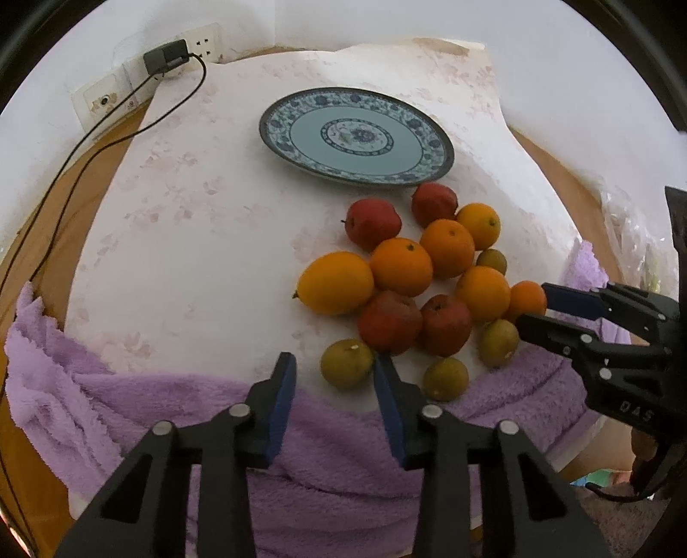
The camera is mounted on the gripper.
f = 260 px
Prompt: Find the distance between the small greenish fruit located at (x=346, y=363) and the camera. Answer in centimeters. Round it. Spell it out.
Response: eleven centimetres

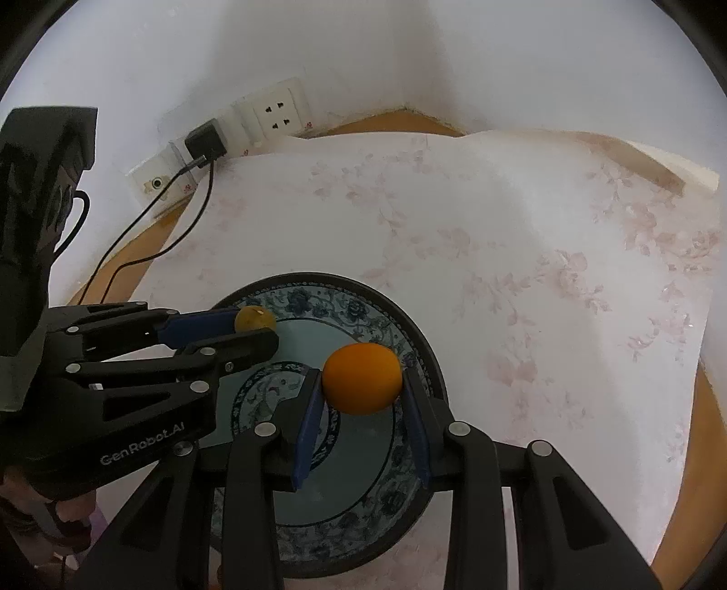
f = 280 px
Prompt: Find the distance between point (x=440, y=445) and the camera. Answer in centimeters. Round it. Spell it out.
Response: seven centimetres

